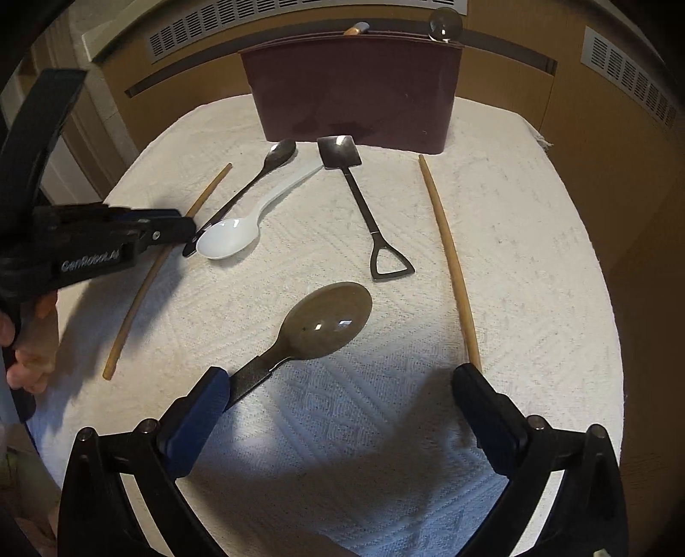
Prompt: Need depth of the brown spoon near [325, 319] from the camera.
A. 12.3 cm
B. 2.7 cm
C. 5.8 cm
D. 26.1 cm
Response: A. 12.3 cm

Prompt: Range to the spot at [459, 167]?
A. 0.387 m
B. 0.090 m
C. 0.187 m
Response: C. 0.187 m

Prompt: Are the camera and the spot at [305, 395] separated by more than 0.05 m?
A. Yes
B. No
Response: A. Yes

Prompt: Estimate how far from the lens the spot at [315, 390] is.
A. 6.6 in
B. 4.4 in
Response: B. 4.4 in

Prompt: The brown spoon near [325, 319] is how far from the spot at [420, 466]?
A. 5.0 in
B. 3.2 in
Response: B. 3.2 in

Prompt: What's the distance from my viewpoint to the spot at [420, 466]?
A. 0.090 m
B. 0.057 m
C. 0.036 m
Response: A. 0.090 m

